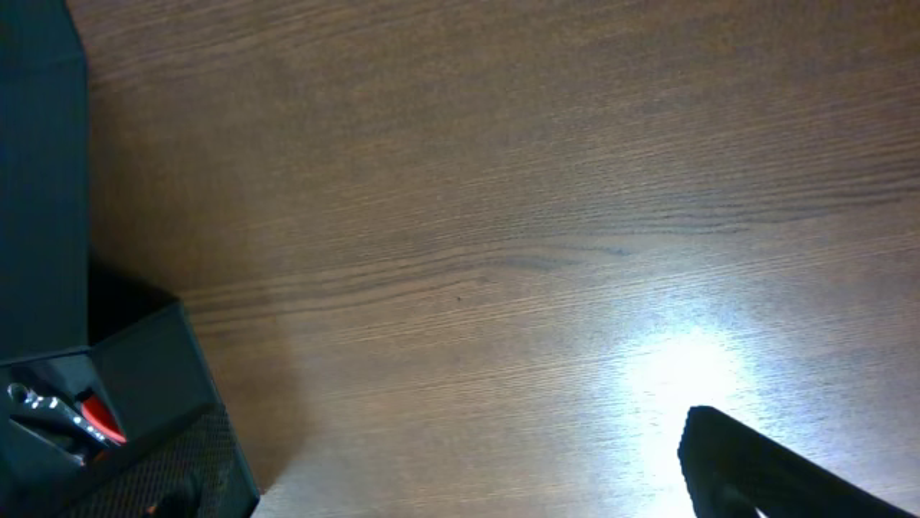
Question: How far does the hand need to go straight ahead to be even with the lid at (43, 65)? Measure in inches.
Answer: Approx. 9.4 in.

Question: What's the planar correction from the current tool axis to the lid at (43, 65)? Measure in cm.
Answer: 25.9 cm left, then 6.0 cm up.

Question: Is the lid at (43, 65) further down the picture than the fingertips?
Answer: No.

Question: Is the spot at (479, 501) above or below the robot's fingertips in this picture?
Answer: Below.

